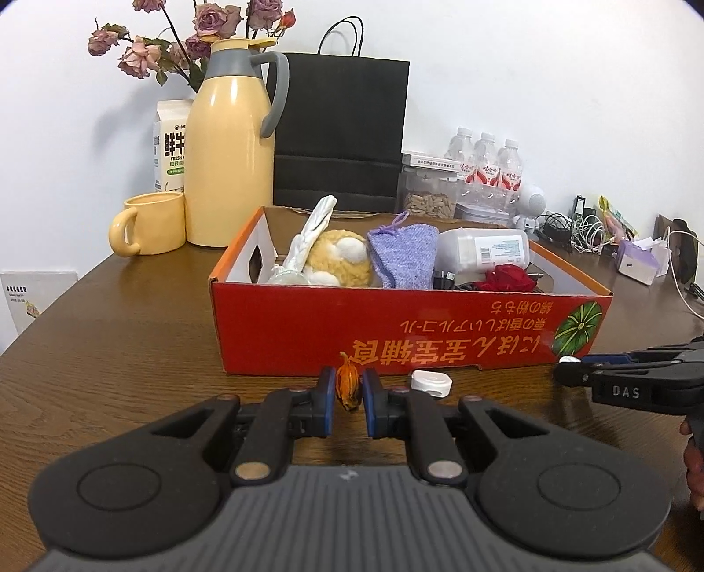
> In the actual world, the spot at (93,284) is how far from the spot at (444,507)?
I get 0.427 metres.
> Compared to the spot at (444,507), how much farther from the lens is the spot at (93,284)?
0.265 metres.
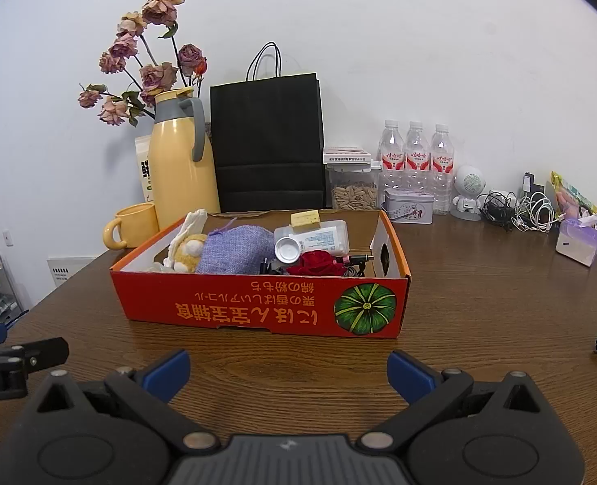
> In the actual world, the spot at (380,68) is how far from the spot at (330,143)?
I get 0.236 metres.
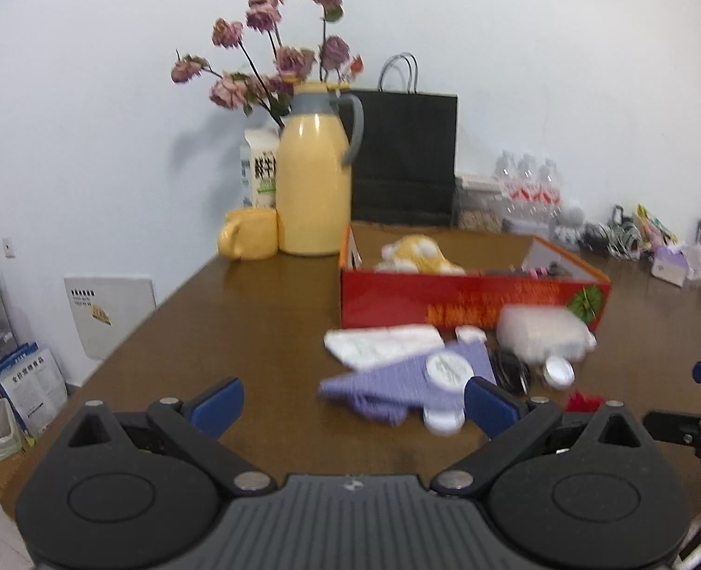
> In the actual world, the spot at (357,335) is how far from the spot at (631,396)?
I get 0.287 metres.
